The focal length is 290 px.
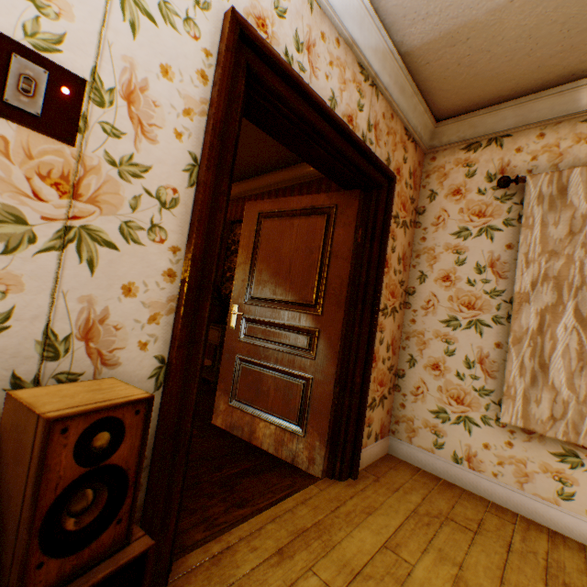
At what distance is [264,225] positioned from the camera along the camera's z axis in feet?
9.32

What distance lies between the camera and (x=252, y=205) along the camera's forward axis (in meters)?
2.97

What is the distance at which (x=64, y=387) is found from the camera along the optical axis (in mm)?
761

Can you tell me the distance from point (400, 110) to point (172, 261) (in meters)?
2.31

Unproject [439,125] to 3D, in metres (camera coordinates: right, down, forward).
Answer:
(1.39, -1.59, 2.78)

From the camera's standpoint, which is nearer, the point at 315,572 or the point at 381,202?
the point at 315,572

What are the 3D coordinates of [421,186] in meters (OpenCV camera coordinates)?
(1.28, -1.07, 2.95)

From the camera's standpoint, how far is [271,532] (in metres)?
1.63

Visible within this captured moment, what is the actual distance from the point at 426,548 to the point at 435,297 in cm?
185

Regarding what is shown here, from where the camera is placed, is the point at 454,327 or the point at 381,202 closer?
the point at 381,202

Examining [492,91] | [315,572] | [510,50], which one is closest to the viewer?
[315,572]

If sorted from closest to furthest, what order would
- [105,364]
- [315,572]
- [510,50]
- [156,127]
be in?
1. [105,364]
2. [156,127]
3. [315,572]
4. [510,50]

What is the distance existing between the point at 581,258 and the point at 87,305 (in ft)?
9.46

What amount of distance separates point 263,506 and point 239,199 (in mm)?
4413

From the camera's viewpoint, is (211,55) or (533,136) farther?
(533,136)

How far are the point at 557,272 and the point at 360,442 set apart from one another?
74.8 inches

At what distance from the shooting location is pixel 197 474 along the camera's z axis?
2051mm

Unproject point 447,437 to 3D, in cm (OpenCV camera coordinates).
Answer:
(131, 123, 251)

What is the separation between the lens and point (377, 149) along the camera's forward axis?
2273mm

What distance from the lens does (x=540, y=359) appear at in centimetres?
210

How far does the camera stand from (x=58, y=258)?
0.90 m

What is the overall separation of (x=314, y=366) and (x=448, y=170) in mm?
2236

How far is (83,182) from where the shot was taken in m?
0.93
